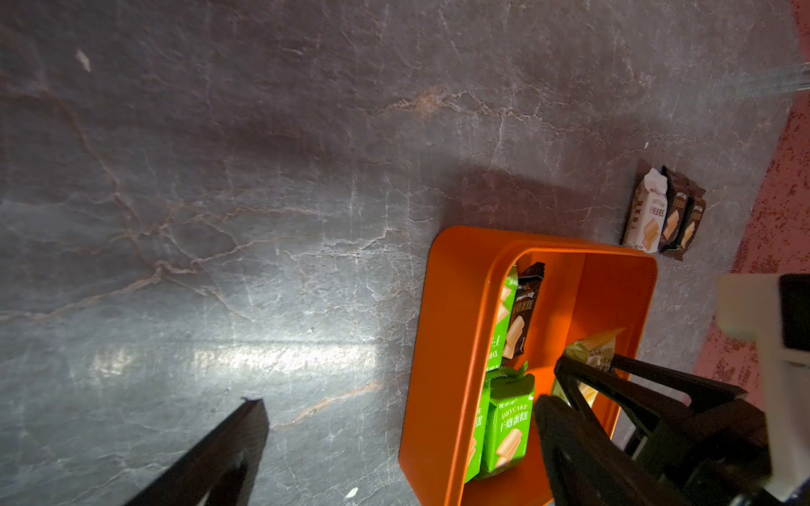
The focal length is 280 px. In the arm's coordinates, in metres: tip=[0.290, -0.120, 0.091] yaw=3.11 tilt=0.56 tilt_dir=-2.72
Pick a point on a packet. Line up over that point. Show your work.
Packet: pixel (530, 280)
Going straight down, the gripper lands at: (332, 315)
Offset right in the image ≈ 0.141 m
Offset up in the image ≈ 0.002 m
Image right, in the arm's axes = (cos(yaw), sin(yaw)) = (cos(3.11), sin(3.11)) = (-1.000, 0.032)
Image up, in the arm's axes = (-sin(yaw), cos(yaw)) = (-0.032, -1.000)
Move = offset right × image right + offset up × image up = 0.141 × (-1.000, 0.032) + 0.002 × (-0.032, -1.000) = (-0.141, 0.003) m
New position = tip + move = (0.290, -0.120) + (-0.141, 0.003) = (0.149, -0.117) m
Length of the move = √((-0.141)² + 0.003²) = 0.141 m
Lined up before moving (within 0.02 m)? 0.141 ≥ 0.02, so no
